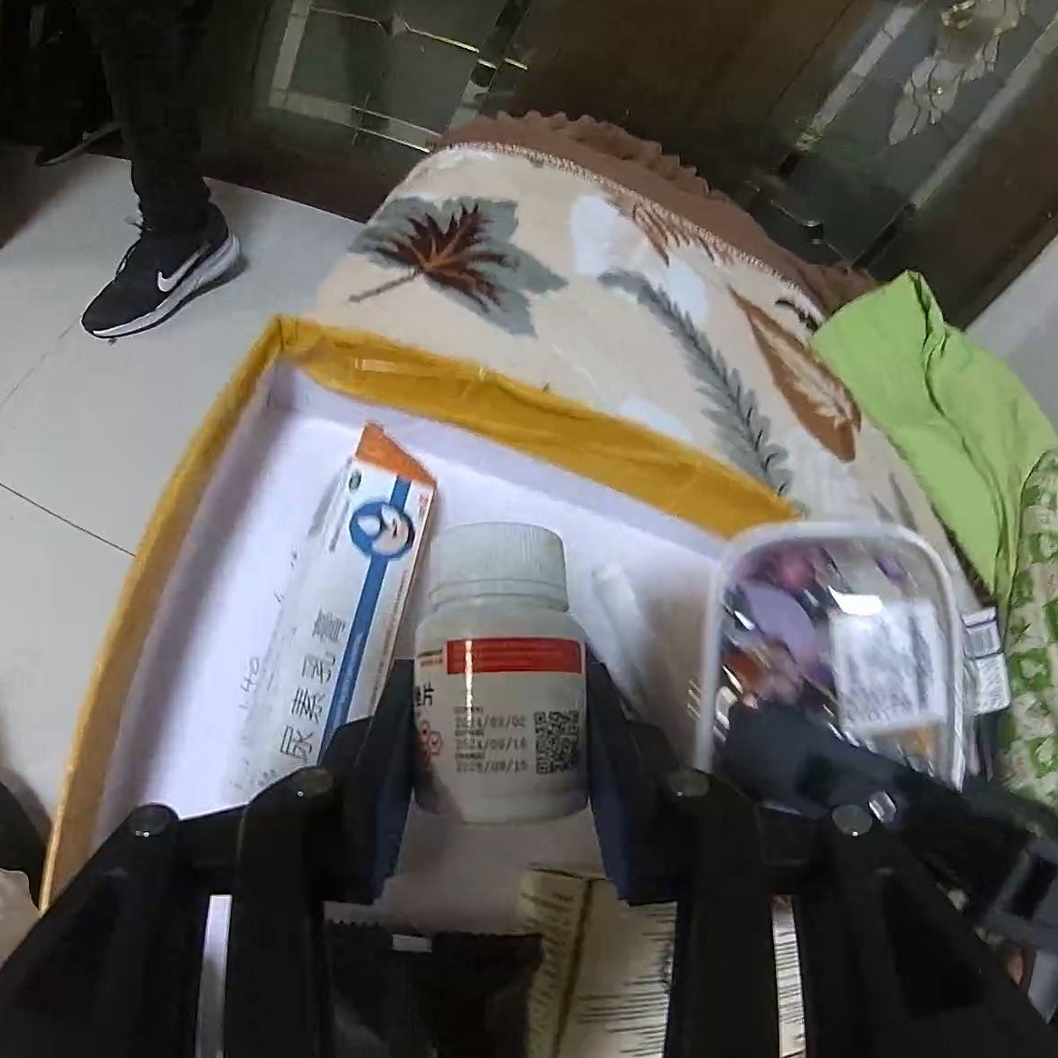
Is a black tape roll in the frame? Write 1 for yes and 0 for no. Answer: 0
Find a yellow-rimmed tray. Give the pixel, then the depth in centimeters. Answer: (531, 412), 18.8cm
How far is the medicine carton from me, looking through this camera? Answer: 14.7cm
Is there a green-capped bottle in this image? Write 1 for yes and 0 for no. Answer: 0
How far does the white pill bottle lie from the point of view of this shot? Answer: 10.0cm
